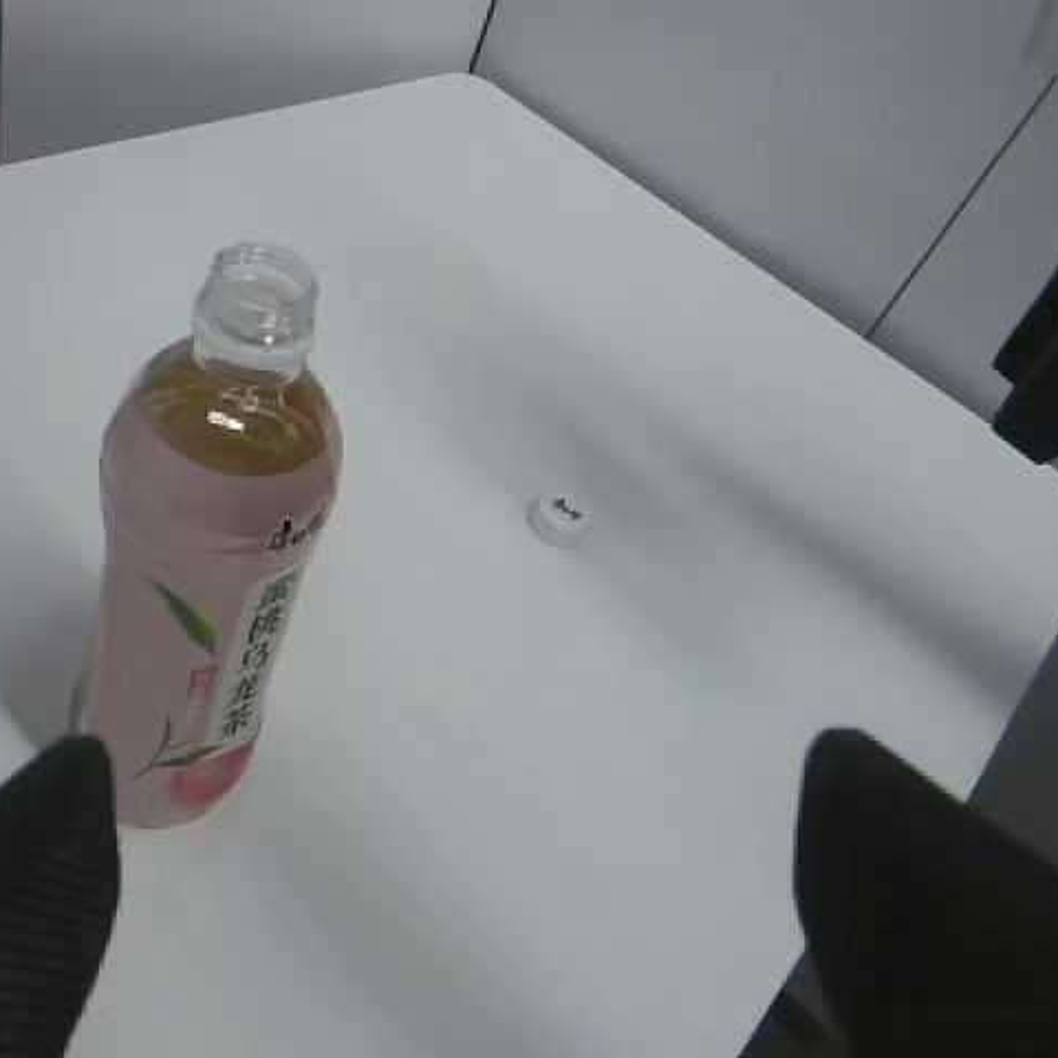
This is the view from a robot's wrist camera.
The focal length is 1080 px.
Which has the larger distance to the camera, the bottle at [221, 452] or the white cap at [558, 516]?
the white cap
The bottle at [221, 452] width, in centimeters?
5.5 cm
